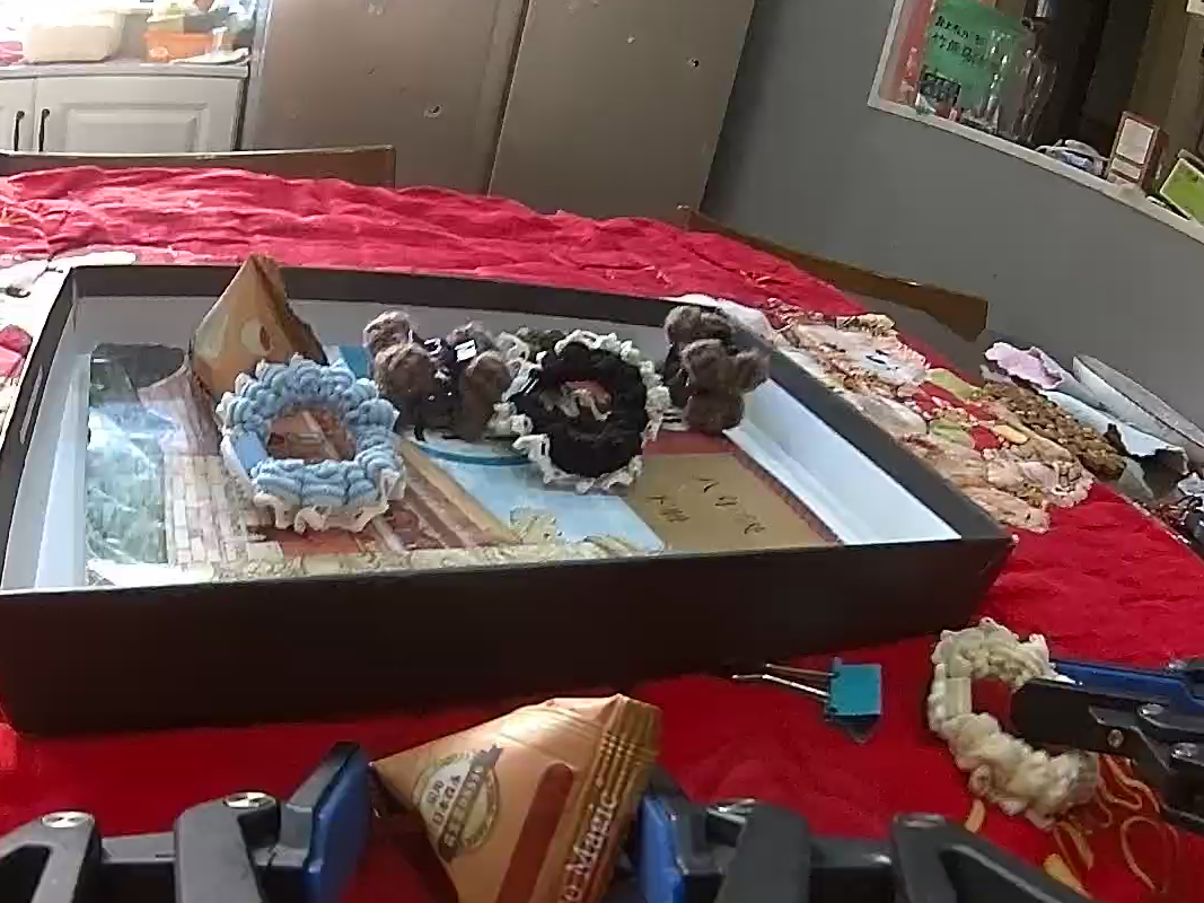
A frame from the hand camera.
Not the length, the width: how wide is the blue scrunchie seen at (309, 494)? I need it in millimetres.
54 mm
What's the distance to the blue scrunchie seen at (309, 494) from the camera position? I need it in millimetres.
232 mm
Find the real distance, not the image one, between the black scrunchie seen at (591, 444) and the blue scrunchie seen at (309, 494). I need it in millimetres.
107 mm
